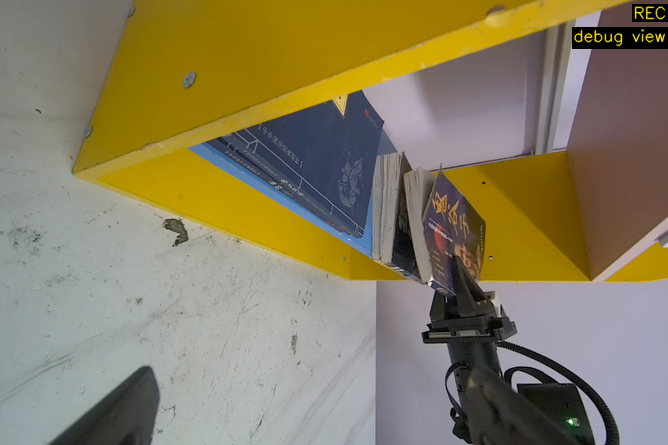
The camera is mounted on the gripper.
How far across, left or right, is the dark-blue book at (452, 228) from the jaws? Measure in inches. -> right: 7.6
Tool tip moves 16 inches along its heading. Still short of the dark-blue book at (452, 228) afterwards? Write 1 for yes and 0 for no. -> 0
